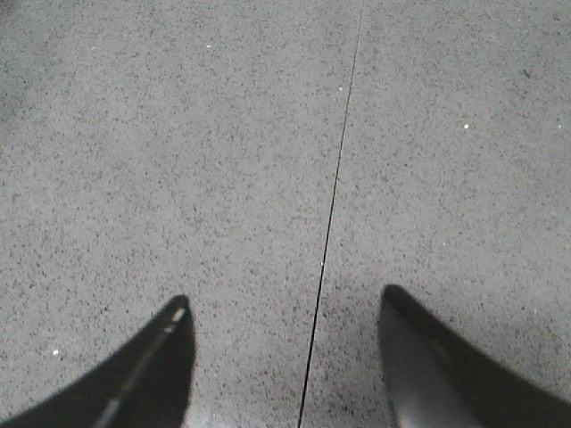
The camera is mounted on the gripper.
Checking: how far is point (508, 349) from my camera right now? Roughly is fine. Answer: About 13in
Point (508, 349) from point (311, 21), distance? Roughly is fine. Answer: About 14in
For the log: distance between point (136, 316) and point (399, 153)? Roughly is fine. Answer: About 10in
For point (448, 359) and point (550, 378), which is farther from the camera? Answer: Point (550, 378)
